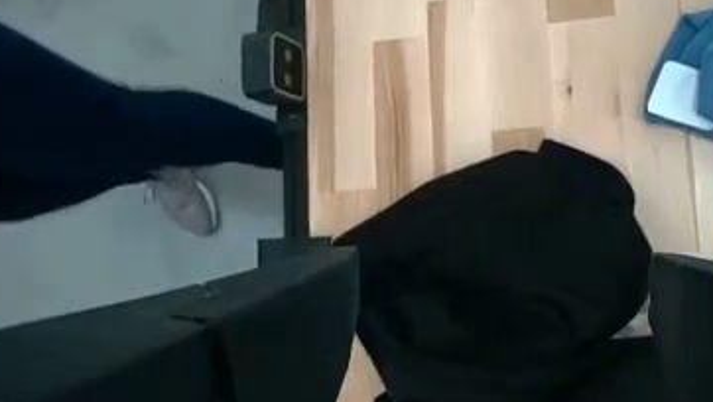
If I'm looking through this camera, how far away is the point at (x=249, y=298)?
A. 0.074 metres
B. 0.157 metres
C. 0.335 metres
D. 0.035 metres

A

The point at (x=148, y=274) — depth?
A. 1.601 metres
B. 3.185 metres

A

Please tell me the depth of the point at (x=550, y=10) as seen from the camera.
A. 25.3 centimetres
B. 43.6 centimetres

B

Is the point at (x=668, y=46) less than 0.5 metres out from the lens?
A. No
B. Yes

B

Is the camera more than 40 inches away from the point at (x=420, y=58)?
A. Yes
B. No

B

